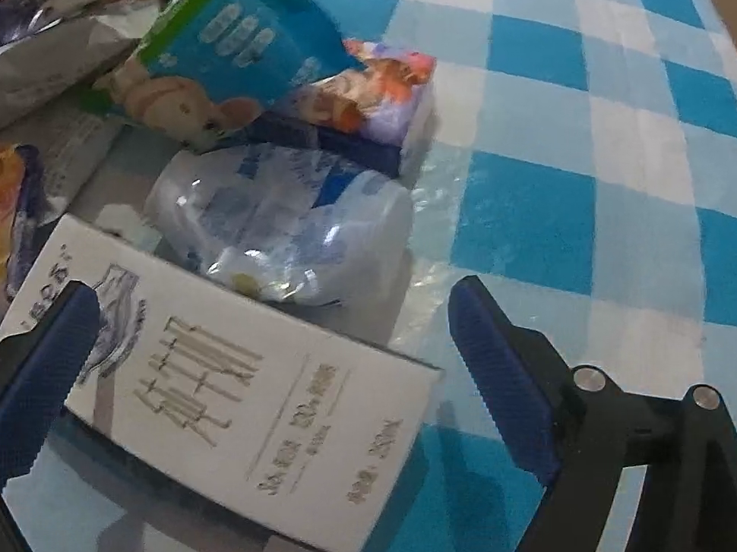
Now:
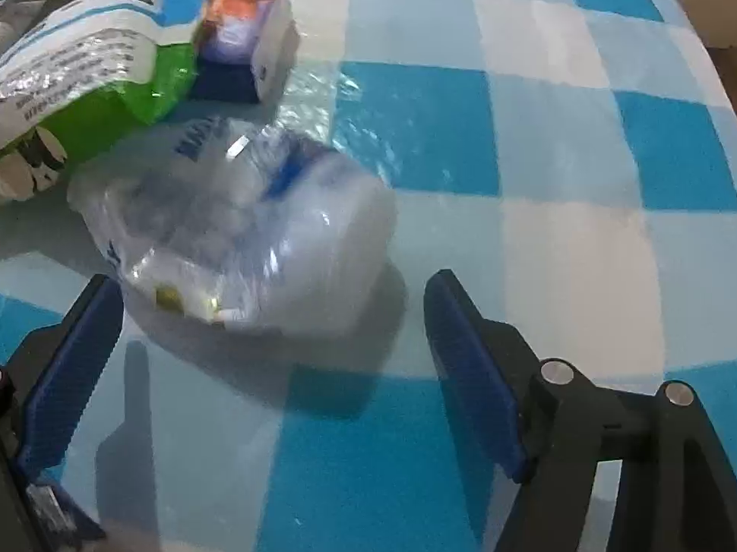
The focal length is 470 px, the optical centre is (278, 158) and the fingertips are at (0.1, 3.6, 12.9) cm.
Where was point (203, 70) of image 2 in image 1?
[357, 143]
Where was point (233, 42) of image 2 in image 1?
[389, 124]
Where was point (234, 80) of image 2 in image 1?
[383, 156]
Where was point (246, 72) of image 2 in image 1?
[395, 152]
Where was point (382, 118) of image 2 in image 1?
[501, 210]
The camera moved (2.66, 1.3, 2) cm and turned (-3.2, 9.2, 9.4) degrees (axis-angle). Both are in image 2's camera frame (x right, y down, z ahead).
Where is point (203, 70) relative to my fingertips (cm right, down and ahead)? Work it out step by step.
Match in image 1: (357, 143)
Lens distortion: small
Without the rotation = (357, 143) rotated by (3.2, -9.2, -9.4) degrees = (276, 111)
Disparity in x = 276 − 203 = 73 px
Pixels from centre = 276 − 278 = -2 px
Depth = (focal length × move right − pixels from centre × move ahead) / disparity = (470 × 2.66 − (-2) × 2) / 73 = (1250.2 − (-4)) / 73 = 1254.2 / 73 = 17.2 cm
Right of the camera = (x − centre x) × depth / focal length = (203 − 278) × 17.2 / 470 = -2.7 cm
Down from the camera = (y − centre y) × depth / focal length = (70 − 158) × 17.2 / 470 = -3.2 cm
From the fingertips = (right, down, depth) − fingertips = (-2.7, -3.2, 17.2) − (0.1, 3.6, 12.9) = (-2.8, -6.8, 4.3) cm
Between the fingers? no
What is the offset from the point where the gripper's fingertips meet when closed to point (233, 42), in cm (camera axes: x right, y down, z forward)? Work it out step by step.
Match in image 1: (389, 124)
Lens distortion: small
Without the rotation = (389, 124) rotated by (3.2, -9.2, -9.4) degrees = (303, 87)
Disparity in x = 303 − 233 = 70 px
Pixels from centre = 303 − 278 = 25 px
Depth = (focal length × move right − pixels from centre × move ahead) / disparity = (470 × 2.66 − 25 × 2) / 70 = (1250.2 − 50) / 70 = 1200.2 / 70 = 17.1 cm
Right of the camera = (x − centre x) × depth / focal length = (233 − 278) × 17.1 / 470 = -1.6 cm
Down from the camera = (y − centre y) × depth / focal length = (42 − 158) × 17.1 / 470 = -4.2 cm
From the fingertips = (right, down, depth) − fingertips = (-1.6, -4.2, 17.1) − (0.1, 3.6, 12.9) = (-1.7, -7.8, 4.2) cm
Between the fingers? no
